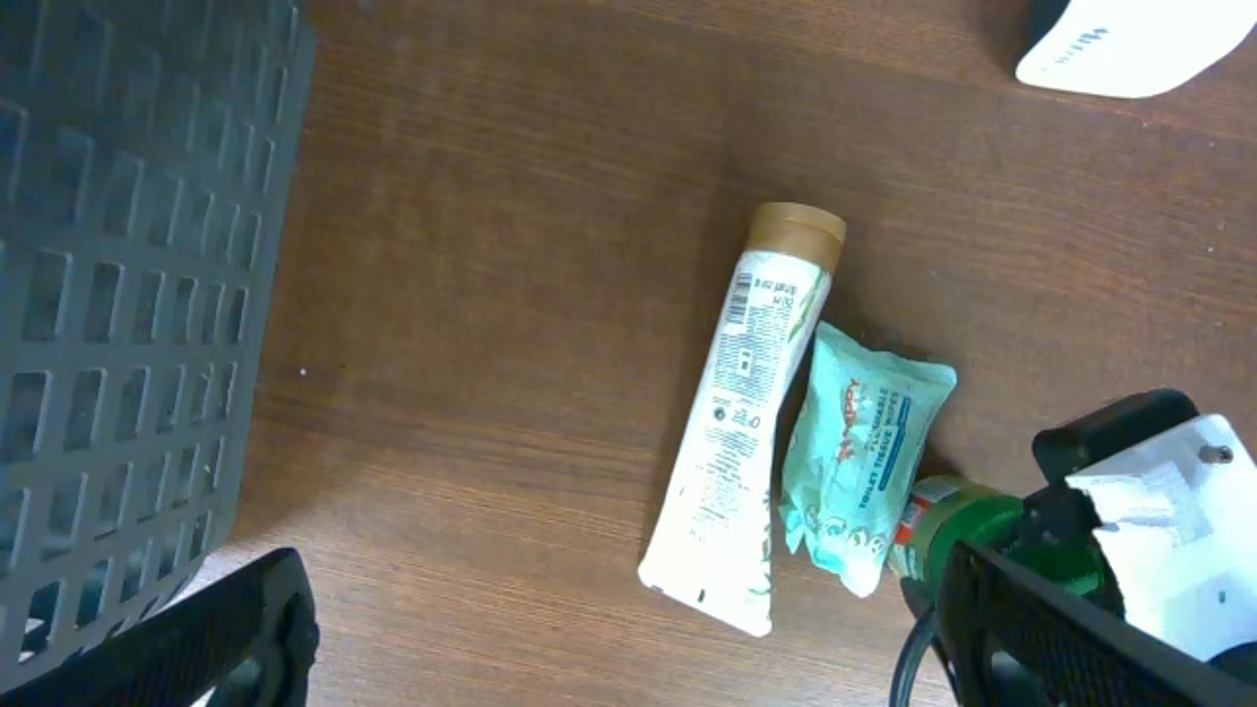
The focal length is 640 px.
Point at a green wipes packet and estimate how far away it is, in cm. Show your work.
Position in the image: (878, 393)
Opposite edges: (815, 561), (887, 354)
Size in pixels = √((887 − 815)² + (561 − 354)²) = 219 px
Actual size ≈ 11.5 cm
Distance = focal length × actual size ÷ size in pixels = 640 × 11.5 ÷ 219 = 33.6 cm
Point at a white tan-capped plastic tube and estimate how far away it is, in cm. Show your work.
Position in the image: (704, 566)
Opposite edges: (702, 611), (779, 204)
Size in pixels = √((779 − 702)² + (611 − 204)²) = 414 px
Actual size ≈ 21.1 cm
Distance = focal length × actual size ÷ size in pixels = 640 × 21.1 ÷ 414 = 32.6 cm
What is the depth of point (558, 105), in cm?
35.7
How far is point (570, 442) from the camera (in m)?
0.355
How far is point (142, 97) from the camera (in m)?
0.212
